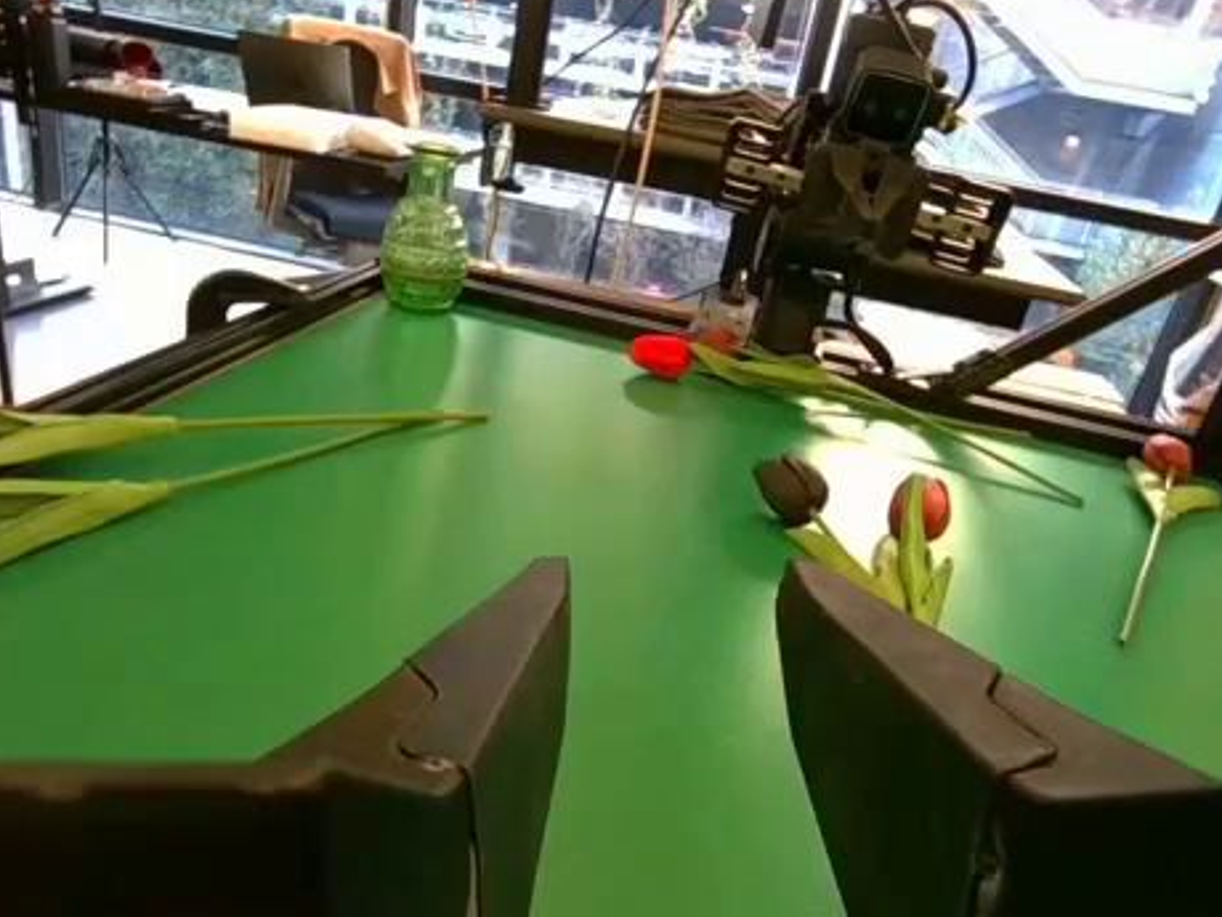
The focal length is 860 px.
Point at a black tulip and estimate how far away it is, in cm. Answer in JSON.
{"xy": [790, 482], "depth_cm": 48.4}
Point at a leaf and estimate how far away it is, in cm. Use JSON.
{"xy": [88, 509], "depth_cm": 36.6}
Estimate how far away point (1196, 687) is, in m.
0.414
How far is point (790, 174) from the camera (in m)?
0.549
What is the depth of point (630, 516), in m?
0.468
